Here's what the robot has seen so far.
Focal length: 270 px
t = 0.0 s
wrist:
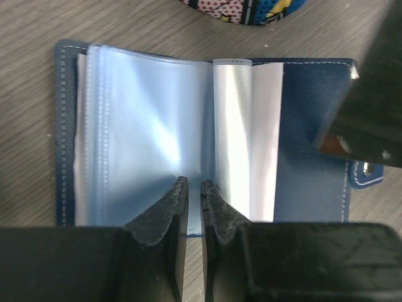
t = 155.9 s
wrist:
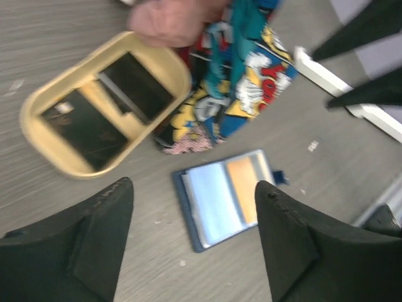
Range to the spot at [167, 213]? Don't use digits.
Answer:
thirty-three centimetres
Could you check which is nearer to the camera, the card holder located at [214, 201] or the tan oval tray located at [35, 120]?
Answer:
the tan oval tray
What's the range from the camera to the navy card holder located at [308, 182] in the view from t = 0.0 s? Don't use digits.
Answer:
fourteen centimetres
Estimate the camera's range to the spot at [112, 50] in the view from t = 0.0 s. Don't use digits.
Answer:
thirteen centimetres
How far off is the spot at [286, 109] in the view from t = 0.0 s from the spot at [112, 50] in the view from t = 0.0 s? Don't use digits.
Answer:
nine centimetres
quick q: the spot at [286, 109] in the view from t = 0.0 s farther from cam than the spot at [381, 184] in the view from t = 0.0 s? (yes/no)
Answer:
no
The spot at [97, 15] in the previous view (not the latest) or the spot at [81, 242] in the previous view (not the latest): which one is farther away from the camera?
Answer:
the spot at [97, 15] in the previous view (not the latest)
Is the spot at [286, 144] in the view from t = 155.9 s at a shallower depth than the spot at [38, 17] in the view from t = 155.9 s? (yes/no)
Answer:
no
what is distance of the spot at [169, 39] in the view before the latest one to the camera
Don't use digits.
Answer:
fifteen centimetres
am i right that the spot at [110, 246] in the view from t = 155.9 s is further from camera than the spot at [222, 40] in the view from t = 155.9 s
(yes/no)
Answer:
no
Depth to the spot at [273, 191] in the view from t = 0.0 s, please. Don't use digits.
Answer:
thirteen centimetres
